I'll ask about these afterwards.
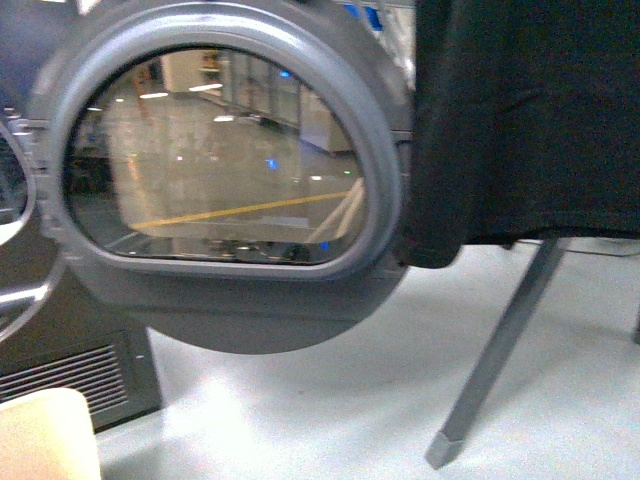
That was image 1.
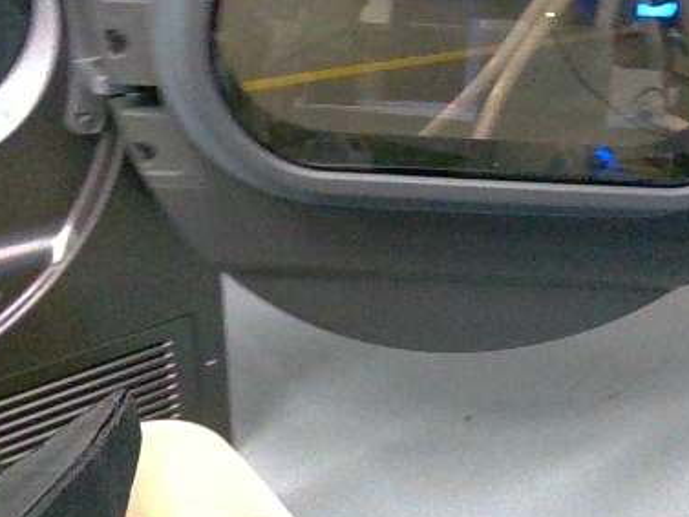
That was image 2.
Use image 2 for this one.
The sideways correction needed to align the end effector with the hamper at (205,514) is 0.117 metres left.
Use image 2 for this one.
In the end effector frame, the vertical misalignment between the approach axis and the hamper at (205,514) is 0.323 metres down.
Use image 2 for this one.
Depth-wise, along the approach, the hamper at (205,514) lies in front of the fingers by 0.280 metres.
